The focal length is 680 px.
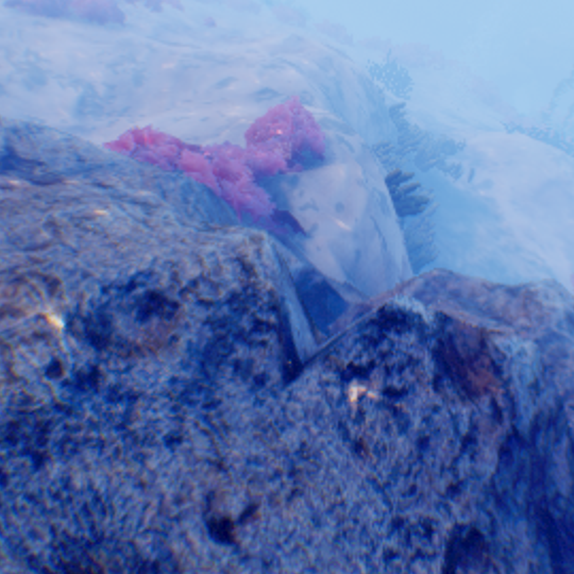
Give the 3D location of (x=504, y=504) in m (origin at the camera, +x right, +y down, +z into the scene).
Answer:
(1.50, 1.41, 4.88)

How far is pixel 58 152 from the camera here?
23.1ft

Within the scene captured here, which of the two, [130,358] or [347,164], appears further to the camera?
[347,164]

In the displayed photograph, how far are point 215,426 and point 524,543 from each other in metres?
2.23

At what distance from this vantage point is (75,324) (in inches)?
179

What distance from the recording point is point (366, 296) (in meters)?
8.09

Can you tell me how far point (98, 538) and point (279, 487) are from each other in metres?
0.99

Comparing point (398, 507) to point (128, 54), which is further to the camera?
point (128, 54)

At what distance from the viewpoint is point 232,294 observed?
15.9 feet

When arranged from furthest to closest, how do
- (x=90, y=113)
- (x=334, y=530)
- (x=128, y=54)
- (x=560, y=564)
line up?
1. (x=128, y=54)
2. (x=90, y=113)
3. (x=560, y=564)
4. (x=334, y=530)

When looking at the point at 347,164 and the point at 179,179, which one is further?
the point at 347,164

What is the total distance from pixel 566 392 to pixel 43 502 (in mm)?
4657

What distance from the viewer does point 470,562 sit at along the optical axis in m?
4.52

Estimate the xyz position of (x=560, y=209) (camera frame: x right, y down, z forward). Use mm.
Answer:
(8774, -2481, 20913)

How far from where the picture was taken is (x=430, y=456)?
469 cm

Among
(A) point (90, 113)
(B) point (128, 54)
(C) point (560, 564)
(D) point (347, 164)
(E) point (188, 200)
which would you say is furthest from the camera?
(B) point (128, 54)

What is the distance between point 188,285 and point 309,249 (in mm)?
4361

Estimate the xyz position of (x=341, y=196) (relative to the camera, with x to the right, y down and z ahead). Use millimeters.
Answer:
(808, -1350, 9822)

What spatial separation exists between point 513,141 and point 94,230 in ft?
68.9

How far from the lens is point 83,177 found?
6571 mm

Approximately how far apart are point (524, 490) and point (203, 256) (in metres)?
2.77

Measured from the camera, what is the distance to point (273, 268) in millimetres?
5034

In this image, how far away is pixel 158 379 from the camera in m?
4.48
